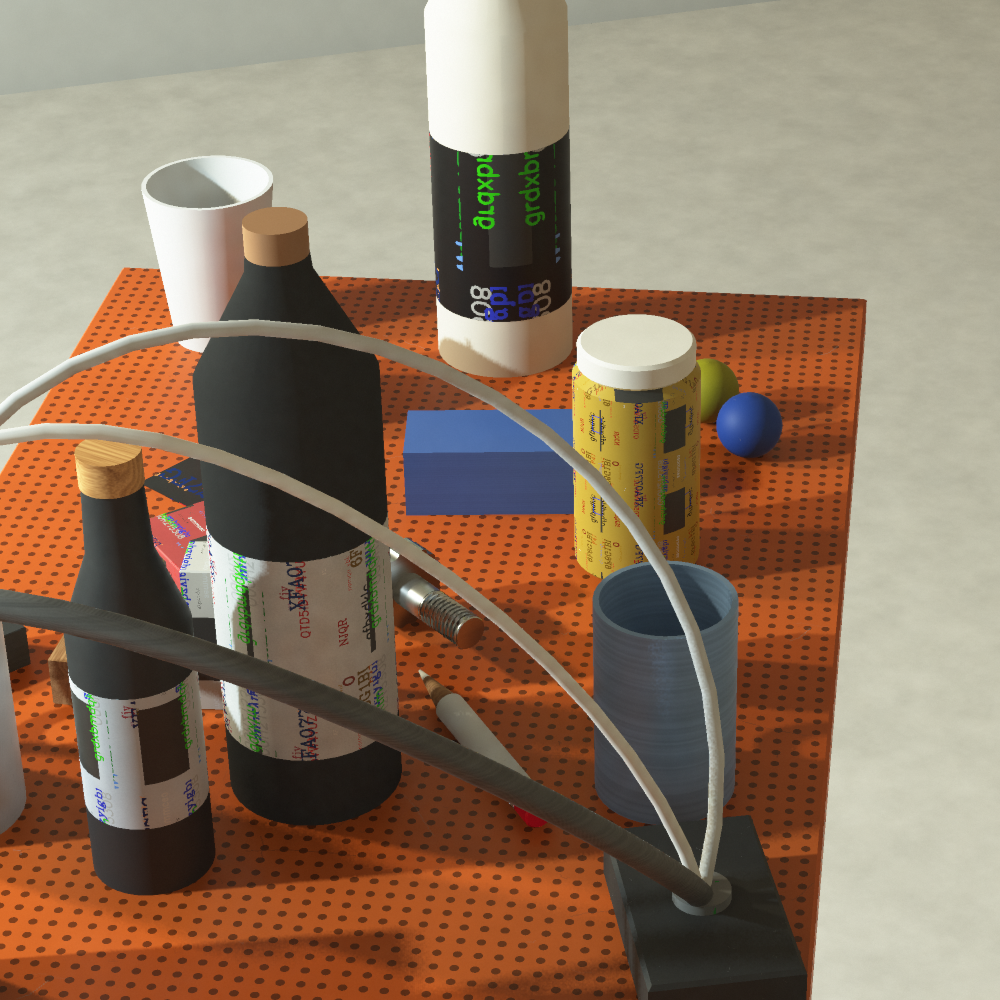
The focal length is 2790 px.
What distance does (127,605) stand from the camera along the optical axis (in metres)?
1.272

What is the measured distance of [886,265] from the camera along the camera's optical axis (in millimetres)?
3519

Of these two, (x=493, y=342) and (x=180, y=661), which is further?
(x=493, y=342)

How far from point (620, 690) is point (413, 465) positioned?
317 mm

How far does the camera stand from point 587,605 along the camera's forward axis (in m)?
1.557

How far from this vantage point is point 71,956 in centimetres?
131.0

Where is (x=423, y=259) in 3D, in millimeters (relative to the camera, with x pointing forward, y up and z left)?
(3570, 308, 98)

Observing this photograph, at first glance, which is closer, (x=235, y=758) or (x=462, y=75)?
(x=235, y=758)

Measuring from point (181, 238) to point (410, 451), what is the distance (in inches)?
10.07

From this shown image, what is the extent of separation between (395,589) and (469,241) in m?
0.308

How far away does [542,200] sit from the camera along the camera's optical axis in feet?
5.694

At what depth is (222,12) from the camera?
4.104 metres

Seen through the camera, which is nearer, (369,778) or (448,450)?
(369,778)

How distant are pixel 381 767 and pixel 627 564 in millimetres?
230

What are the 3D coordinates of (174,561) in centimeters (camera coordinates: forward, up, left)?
(155.6, -3.4, 18.2)

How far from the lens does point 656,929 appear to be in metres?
1.270

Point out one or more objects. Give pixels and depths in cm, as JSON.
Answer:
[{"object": "mug", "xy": [662, 687], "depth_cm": 134.1}, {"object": "ball", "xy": [749, 425], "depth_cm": 166.8}]

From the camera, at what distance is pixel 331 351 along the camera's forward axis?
4.198 ft
